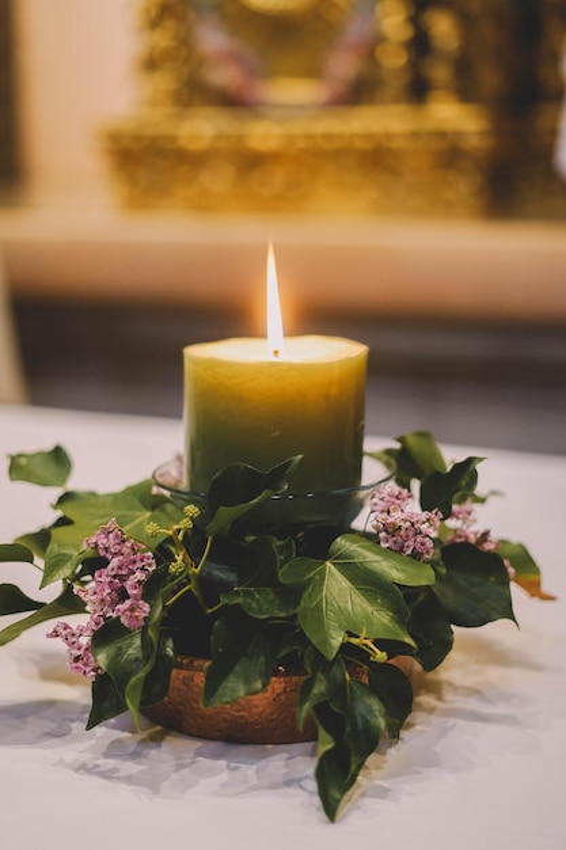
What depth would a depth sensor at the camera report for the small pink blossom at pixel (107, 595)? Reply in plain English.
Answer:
Somewhere near 61.9 centimetres.
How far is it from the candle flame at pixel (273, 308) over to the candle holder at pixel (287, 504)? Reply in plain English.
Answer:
8.6 centimetres or so.
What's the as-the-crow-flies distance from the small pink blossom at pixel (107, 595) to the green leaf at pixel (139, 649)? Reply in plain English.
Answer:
Close to 2.4 centimetres.
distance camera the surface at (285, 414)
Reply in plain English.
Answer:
Estimated at 65.9 centimetres.
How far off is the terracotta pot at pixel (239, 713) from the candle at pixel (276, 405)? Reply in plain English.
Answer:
My estimate is 12.4 centimetres.
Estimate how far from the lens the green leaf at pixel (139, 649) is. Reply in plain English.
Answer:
The green leaf at pixel (139, 649) sits about 61.3 centimetres away.
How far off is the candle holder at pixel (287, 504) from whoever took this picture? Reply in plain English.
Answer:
That's 64.9 centimetres.
